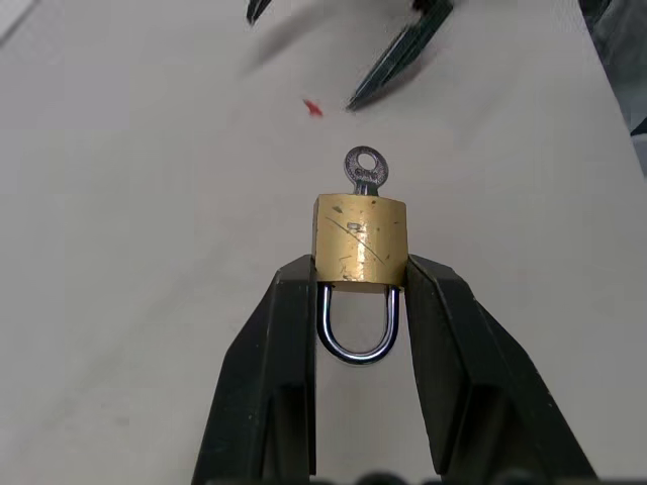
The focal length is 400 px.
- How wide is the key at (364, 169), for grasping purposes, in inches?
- 0.5 in
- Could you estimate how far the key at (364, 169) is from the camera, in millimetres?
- 104 mm
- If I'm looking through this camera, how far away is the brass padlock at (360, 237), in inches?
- 3.7 in
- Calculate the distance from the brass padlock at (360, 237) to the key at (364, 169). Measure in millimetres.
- 20 mm
